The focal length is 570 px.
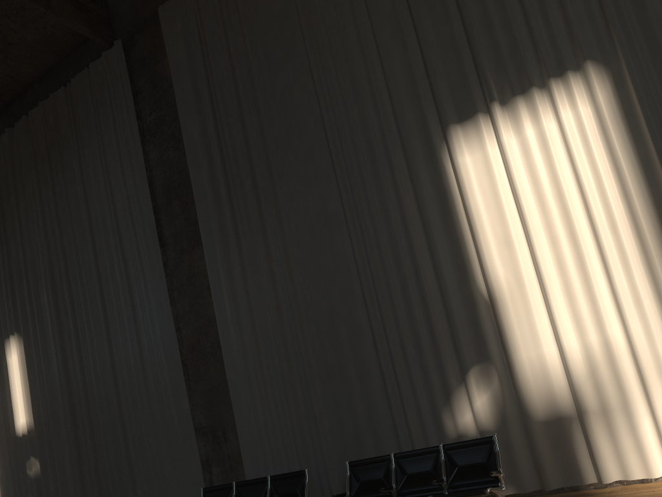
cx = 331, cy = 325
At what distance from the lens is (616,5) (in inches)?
236

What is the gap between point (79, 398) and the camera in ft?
34.3

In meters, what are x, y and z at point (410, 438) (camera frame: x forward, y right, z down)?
(7.13, 0.99, 1.42)

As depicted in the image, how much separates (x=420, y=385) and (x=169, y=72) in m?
6.88

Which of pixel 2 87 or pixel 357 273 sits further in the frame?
pixel 2 87

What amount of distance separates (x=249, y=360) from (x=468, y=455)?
3772 millimetres

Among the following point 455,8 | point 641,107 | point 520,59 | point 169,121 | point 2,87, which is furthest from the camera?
point 2,87

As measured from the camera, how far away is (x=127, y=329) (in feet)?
32.1

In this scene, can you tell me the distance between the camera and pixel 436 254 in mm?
6895

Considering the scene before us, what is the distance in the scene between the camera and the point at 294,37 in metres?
8.14

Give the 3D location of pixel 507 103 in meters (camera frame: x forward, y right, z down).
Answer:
(6.58, 2.05, -2.56)

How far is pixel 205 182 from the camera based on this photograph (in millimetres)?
8950

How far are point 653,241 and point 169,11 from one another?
325 inches

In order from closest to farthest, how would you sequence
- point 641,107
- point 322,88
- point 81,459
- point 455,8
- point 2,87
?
point 641,107, point 455,8, point 322,88, point 81,459, point 2,87

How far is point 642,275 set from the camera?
582 centimetres

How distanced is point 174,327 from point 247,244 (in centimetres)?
209

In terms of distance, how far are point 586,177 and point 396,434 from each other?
145 inches

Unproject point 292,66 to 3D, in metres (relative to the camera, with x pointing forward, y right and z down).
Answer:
(8.13, -0.55, -3.70)

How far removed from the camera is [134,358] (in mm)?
9663

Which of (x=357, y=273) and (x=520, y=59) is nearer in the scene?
(x=520, y=59)

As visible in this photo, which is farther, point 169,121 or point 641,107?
point 169,121

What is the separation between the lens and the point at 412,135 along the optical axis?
7.13 m

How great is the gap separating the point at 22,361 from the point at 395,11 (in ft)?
31.0
